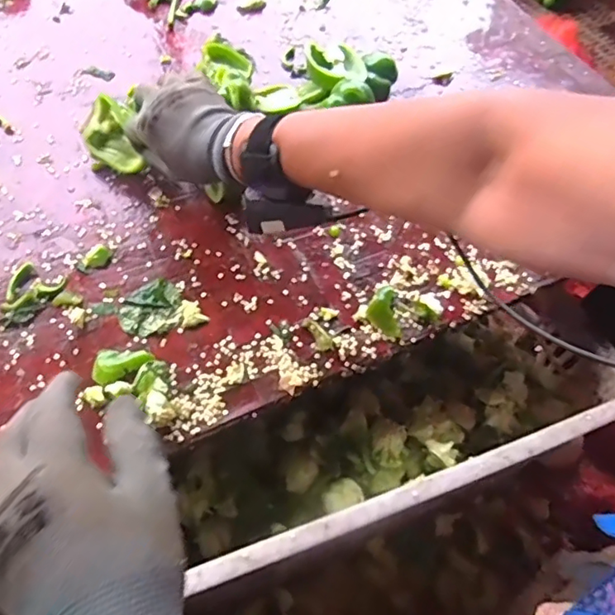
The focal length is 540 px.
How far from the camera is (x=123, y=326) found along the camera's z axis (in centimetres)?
46.3

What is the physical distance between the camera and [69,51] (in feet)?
1.991

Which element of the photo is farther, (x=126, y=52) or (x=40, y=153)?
(x=126, y=52)

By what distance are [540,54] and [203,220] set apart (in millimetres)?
525

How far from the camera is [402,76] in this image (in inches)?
26.19

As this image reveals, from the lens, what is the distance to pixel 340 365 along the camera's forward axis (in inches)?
18.61

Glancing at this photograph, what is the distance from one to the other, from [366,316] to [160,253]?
7.89 inches

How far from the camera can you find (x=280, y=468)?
0.521 metres

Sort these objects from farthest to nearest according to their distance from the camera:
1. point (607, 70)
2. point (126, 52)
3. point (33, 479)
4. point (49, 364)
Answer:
point (607, 70)
point (126, 52)
point (49, 364)
point (33, 479)

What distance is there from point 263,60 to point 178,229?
27.2 cm

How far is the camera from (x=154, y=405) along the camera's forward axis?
16.47 inches

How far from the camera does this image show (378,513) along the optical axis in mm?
476

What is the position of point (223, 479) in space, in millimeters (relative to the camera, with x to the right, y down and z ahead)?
(-80, 158, 521)

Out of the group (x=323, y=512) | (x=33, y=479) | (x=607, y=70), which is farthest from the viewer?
(x=607, y=70)

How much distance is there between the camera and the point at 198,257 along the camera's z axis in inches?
19.83

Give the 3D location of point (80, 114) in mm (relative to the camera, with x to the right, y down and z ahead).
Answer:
(-253, -215, 564)

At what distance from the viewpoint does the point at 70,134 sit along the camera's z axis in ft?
1.812

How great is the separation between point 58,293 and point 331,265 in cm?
25.1

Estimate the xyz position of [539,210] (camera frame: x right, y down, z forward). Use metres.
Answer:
(0.118, -0.051, 0.282)

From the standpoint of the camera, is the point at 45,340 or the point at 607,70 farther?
the point at 607,70

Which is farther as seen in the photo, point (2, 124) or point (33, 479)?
point (2, 124)

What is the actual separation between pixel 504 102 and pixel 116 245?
0.361 m

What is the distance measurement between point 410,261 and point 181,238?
22.3 centimetres
